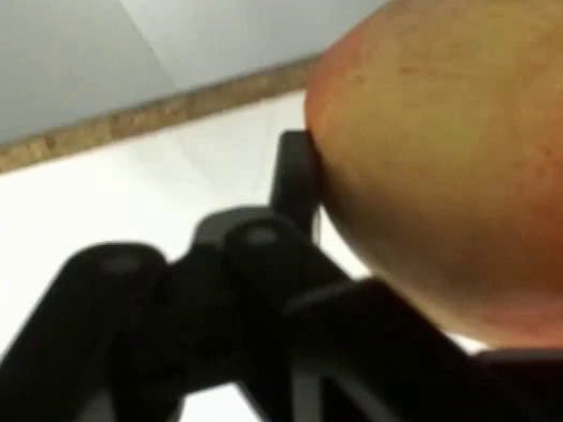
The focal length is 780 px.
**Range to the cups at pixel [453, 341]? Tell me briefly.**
I can't spot any cups.

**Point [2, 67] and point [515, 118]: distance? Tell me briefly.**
A string stretched from point [2, 67] to point [515, 118] would measure 26.7 cm.

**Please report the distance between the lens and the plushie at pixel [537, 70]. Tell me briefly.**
I can't find the plushie in this picture.

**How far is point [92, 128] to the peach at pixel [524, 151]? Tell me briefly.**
A straight line from point [92, 128] to the peach at pixel [524, 151] would be 12.8 cm long.

